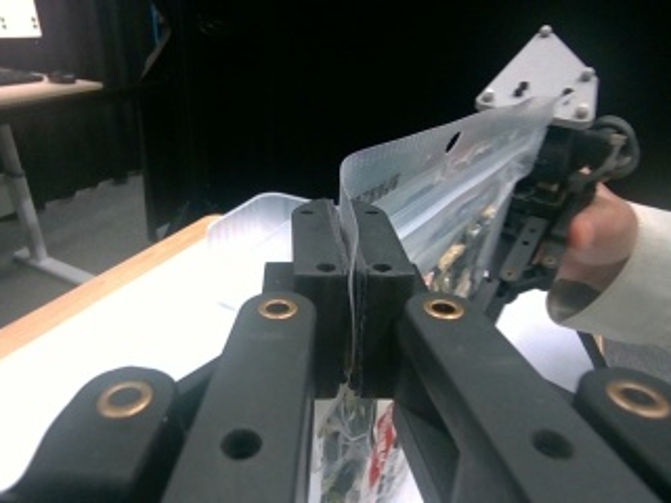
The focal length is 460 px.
Q: Would you say point (139, 193) sits under 50 inches away from the camera? Return a boolean.
A: False
Q: What depth does the camera see point (556, 210) at?
A: 9.9 inches
Q: Which is the closer of the two, point (28, 330) or point (49, 175)?
A: Point (28, 330)
Q: Determine whether point (45, 219) is positioned farther from the camera than point (481, 338). Return a boolean.
A: True
Q: What's the distance from my viewpoint to point (447, 53)?
A: 41.2 inches
Q: Please estimate how far point (481, 338) lies from point (49, 175).
A: 105.0 inches
